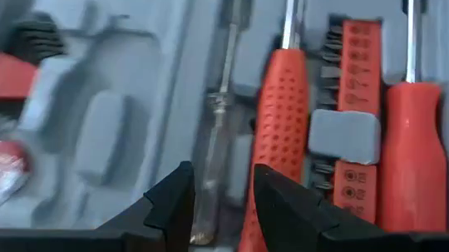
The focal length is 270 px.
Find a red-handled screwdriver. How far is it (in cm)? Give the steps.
Position in the image: (278, 134)
Edges: (257, 122), (305, 129)
Span in pixels = sqrt((305 - 257)^2 + (129 - 122)^2) = 49 px
Actual span: about 2.3 cm
Depth = focal length * actual span / span in pixels = 270 * 2.3 / 49 = 12.7 cm
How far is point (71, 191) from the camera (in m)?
0.143
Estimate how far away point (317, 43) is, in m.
0.138
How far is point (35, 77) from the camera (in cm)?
15.3
